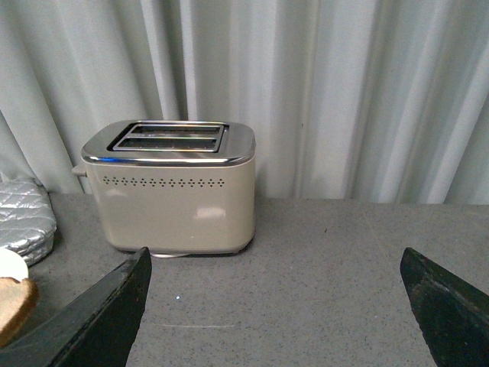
fingertip distance (the bread): 377 mm
